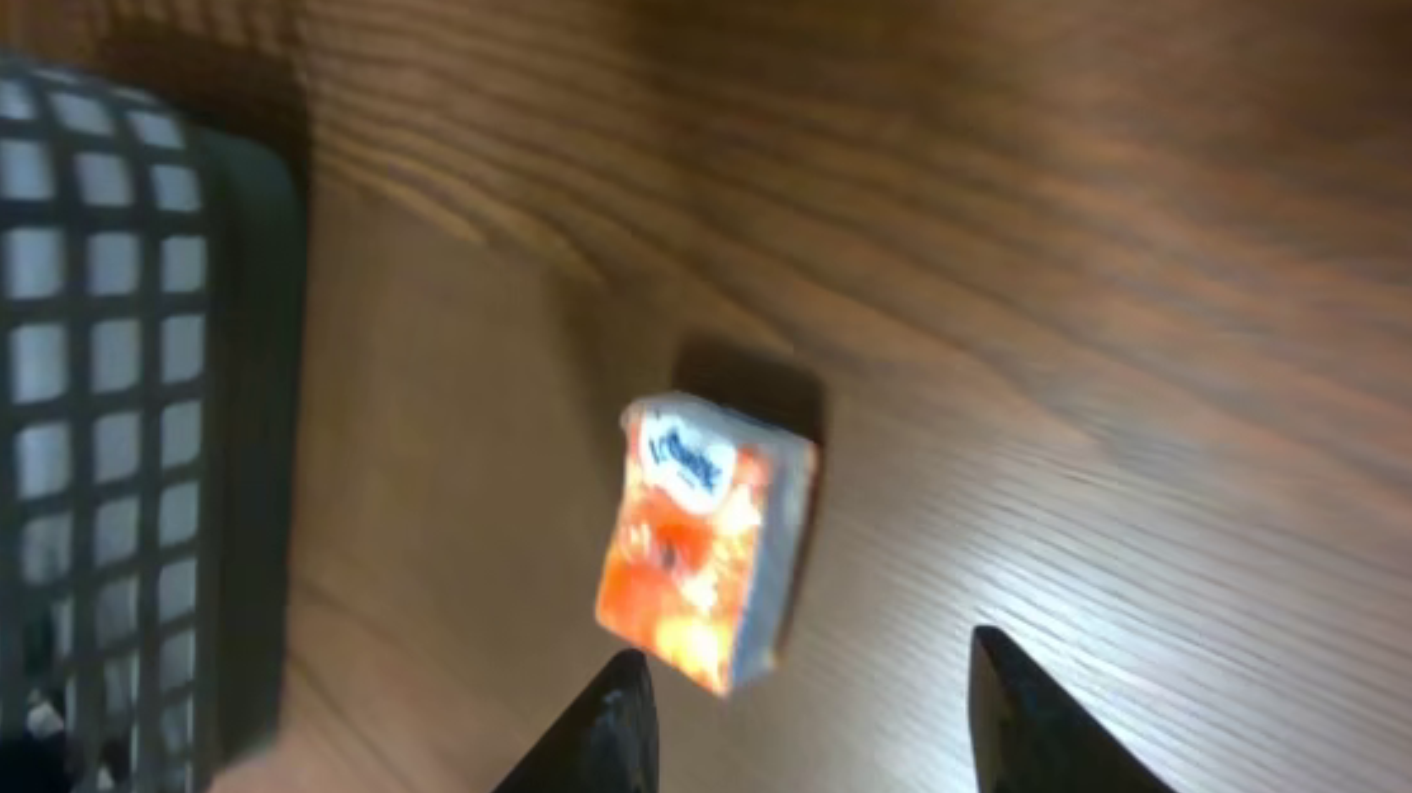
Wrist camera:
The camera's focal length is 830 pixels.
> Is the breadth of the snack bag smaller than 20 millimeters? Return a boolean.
false
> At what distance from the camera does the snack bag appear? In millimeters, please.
Somewhere near 219 millimeters.
